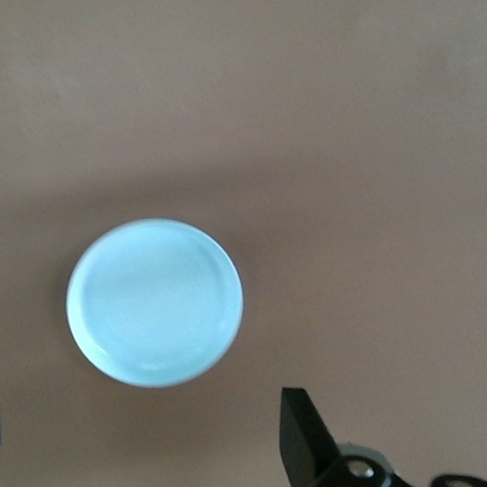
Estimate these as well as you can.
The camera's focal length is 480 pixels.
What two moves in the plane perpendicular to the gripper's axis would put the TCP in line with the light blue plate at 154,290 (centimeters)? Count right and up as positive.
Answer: -0.9, -5.3
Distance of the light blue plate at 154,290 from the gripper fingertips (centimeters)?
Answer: 35.8
